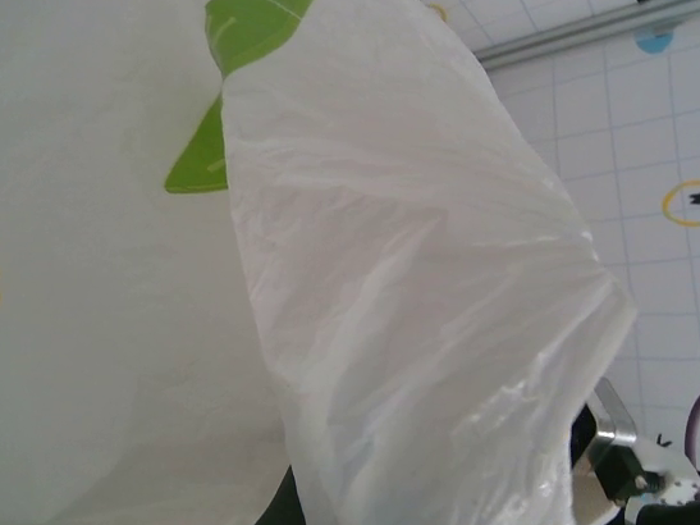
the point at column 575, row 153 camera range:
804 mm.
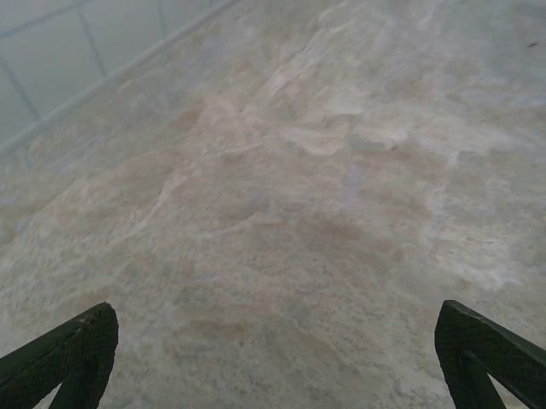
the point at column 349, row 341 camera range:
144 mm.
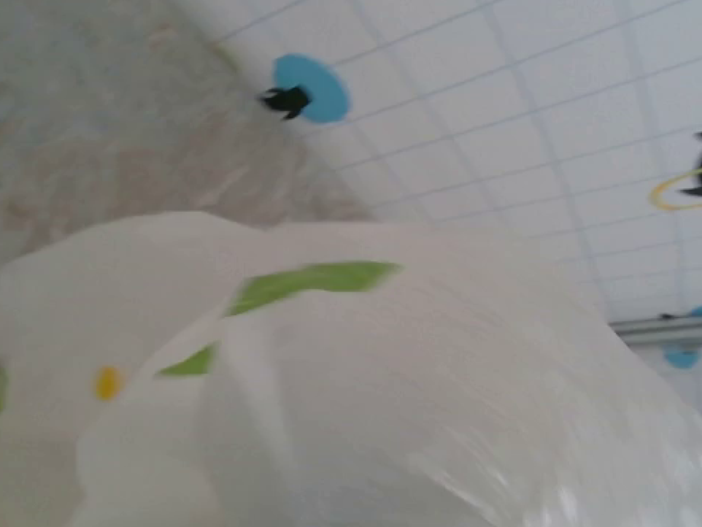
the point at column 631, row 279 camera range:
789 mm.
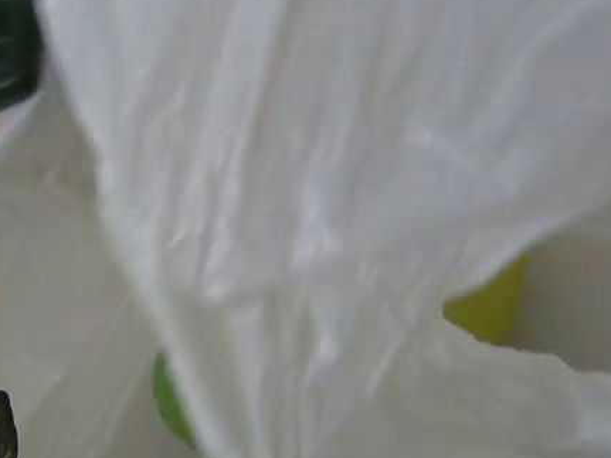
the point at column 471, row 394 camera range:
197 mm.
